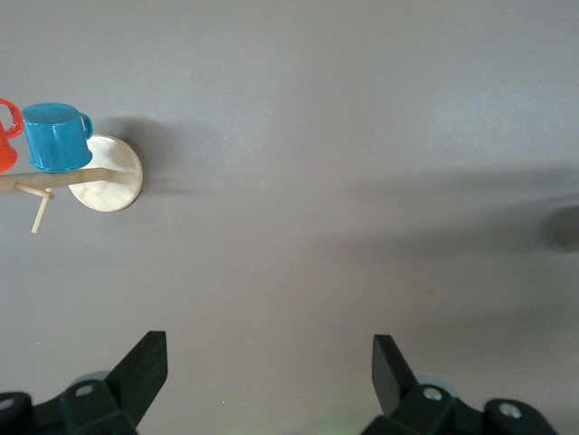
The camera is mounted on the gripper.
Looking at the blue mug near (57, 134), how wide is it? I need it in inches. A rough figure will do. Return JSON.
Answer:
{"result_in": 3}
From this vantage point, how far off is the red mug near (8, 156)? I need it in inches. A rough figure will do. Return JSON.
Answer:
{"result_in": 14}
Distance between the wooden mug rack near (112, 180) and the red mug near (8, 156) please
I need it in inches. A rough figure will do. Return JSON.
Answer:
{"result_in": 9}
